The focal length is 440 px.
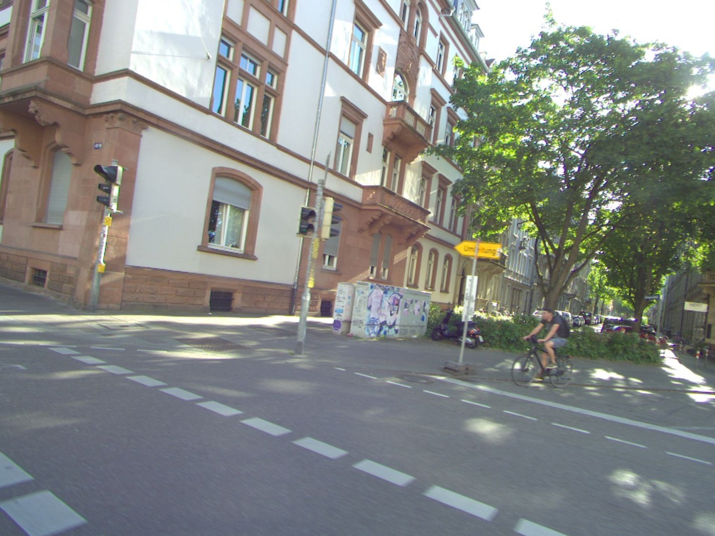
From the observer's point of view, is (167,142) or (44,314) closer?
(44,314)

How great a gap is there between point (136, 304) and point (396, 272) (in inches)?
537

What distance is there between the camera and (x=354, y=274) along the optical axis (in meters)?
19.7

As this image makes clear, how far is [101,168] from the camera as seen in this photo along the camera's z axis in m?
9.66

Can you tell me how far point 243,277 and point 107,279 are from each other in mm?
4373

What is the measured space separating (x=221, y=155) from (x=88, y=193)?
3.68m

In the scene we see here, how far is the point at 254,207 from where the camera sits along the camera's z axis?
1484 centimetres

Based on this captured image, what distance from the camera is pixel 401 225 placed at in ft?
73.8

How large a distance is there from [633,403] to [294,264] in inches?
451

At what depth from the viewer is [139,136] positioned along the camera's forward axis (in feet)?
37.4

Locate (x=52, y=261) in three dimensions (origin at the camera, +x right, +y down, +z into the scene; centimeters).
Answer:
(-813, -15, 1205)

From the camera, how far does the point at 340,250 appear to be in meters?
18.8

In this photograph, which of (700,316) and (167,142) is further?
(700,316)

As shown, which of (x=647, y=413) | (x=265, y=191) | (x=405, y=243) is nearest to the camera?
(x=647, y=413)

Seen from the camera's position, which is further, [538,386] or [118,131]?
[118,131]

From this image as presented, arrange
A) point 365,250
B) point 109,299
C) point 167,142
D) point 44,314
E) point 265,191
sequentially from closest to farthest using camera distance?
point 44,314, point 109,299, point 167,142, point 265,191, point 365,250

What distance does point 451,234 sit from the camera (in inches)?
1137

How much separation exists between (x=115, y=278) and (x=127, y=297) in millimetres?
597

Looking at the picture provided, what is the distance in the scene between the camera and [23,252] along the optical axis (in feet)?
42.6

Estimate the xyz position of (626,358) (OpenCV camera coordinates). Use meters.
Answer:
(10.93, 3.55, 17.43)

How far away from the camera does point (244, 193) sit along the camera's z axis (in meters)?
14.6

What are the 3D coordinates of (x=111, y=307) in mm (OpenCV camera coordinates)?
(-6021, 940, 11008)

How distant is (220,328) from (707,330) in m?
32.9
